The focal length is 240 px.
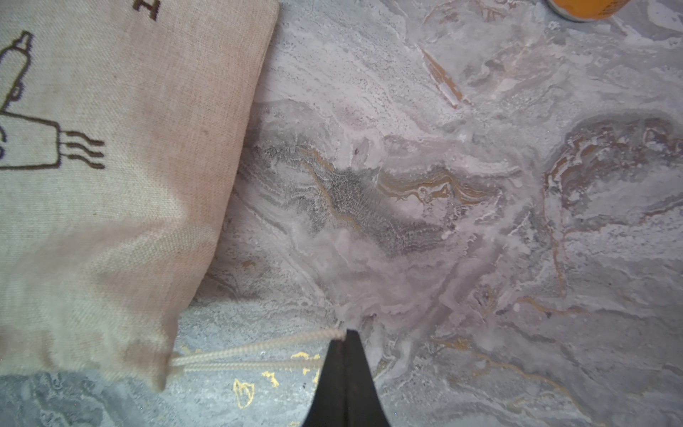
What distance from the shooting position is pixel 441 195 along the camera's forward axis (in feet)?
0.565

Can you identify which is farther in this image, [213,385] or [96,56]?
[213,385]

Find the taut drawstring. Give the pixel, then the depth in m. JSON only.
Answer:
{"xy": [259, 345], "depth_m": 0.157}

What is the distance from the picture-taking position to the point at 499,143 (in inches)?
7.00

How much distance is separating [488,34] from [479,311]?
198 millimetres

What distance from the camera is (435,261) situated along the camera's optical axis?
0.543ft

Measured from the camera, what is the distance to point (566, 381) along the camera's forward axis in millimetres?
154

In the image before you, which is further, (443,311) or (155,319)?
(443,311)

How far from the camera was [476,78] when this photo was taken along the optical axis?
186 mm

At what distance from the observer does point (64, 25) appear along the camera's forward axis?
126 mm

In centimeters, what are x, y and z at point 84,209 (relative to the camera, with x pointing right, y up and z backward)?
(-13.8, 0.0, -12.8)

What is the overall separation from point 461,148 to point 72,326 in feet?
0.813

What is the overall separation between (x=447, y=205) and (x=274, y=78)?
15.8cm

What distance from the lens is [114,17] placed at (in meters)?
0.131

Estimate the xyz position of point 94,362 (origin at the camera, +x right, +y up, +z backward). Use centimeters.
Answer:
(-12.5, -7.2, -12.0)

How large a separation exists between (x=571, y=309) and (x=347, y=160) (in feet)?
0.588

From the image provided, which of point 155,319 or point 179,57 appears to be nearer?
point 155,319

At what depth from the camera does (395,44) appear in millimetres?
190
